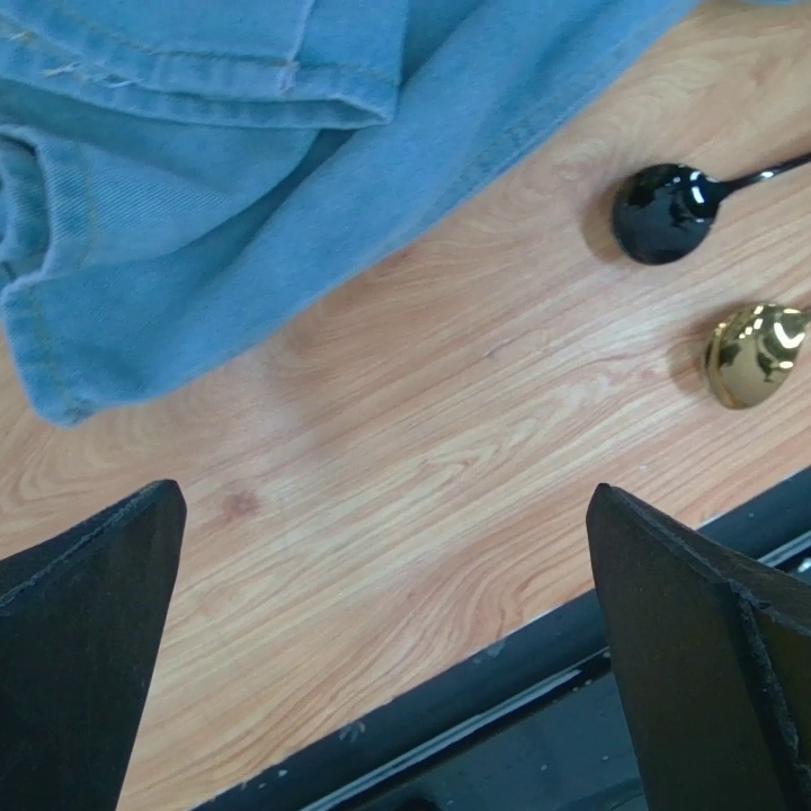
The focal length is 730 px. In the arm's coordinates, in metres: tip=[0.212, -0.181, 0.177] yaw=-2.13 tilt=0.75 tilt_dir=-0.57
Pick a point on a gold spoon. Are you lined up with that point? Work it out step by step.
Gold spoon: pixel (751, 353)
Where the gripper would land if lowered straight down: (386, 407)
Offset right in the picture: about 0.145 m
Offset up in the picture: about 0.026 m
Picture right, in the arm's axes = (cos(yaw), sin(yaw)) = (cos(-2.13), sin(-2.13)) = (-0.531, -0.848)
Picture up, in the arm's axes = (-sin(yaw), cos(yaw)) = (0.848, -0.531)
Move = offset right * picture right + offset up * picture up = 0.145 * (-0.531, -0.848) + 0.026 * (0.848, -0.531) = (-0.055, -0.137) m
Goal = tip + move = (0.212, -0.181) + (-0.055, -0.137) = (0.157, -0.318) m
Length of the move = sqrt((-0.055)^2 + (-0.137)^2) = 0.148 m
Lined up (within 0.02 m)? 0.148 >= 0.02, so no
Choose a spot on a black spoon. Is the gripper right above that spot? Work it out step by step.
Black spoon: pixel (671, 195)
Where the gripper would land if lowered straight down: (386, 407)
Offset right in the picture: about 0.111 m
Offset up in the picture: about 0.087 m
Picture right, in the arm's axes = (cos(yaw), sin(yaw)) = (cos(-2.13), sin(-2.13)) = (-0.531, -0.848)
Picture up, in the arm's axes = (-sin(yaw), cos(yaw)) = (0.848, -0.531)
Move = offset right * picture right + offset up * picture up = 0.111 * (-0.531, -0.848) + 0.087 * (0.848, -0.531) = (0.015, -0.140) m
Goal = tip + move = (0.212, -0.181) + (0.015, -0.140) = (0.227, -0.321) m
Length of the move = sqrt(0.015^2 + (-0.140)^2) = 0.141 m
Lined up (within 0.02 m)? 0.141 >= 0.02, so no
